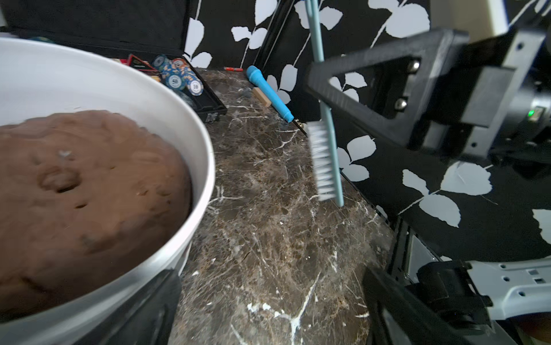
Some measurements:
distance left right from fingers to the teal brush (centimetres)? 4.1 right
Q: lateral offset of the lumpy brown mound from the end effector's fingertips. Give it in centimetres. 14.6 left
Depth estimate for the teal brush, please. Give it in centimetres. 15.3
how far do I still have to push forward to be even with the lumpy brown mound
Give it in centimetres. 7.6
